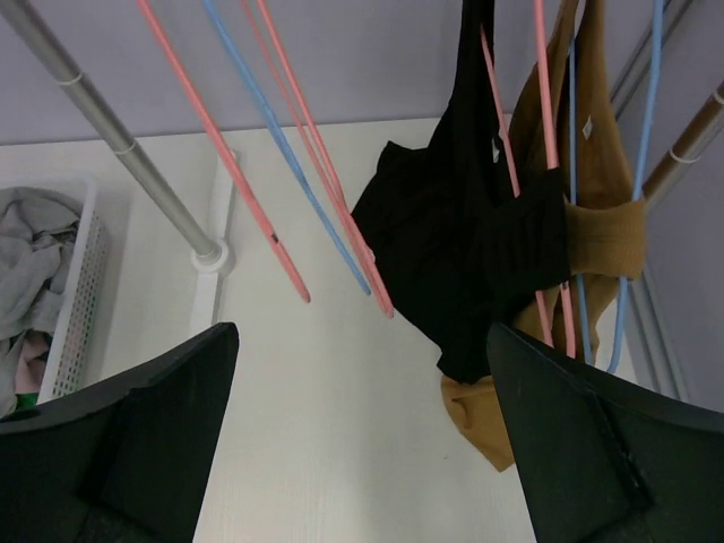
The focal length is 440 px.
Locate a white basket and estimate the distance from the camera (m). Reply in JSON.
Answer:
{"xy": [74, 318], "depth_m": 0.543}

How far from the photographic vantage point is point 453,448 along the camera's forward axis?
52.2 cm

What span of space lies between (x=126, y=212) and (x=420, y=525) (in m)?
0.61

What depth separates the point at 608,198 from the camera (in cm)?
27.3

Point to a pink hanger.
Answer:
(508, 158)

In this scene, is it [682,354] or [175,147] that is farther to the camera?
[175,147]

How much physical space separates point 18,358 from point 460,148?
0.56 m

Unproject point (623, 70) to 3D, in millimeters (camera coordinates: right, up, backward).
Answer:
(377, 302, -642)

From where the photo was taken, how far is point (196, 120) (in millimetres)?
724

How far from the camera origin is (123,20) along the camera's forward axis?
22.10 inches

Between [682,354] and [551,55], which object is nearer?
[551,55]

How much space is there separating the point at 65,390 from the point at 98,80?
0.44 metres

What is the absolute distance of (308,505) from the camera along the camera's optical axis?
505 millimetres

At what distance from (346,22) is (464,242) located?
32.5 cm

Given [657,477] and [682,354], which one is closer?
[657,477]

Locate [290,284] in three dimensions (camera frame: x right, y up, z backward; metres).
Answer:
(-0.107, -0.011, -0.620)

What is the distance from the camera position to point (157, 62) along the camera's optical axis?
2.033 ft

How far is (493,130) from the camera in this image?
0.37m

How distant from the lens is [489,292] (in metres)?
0.43
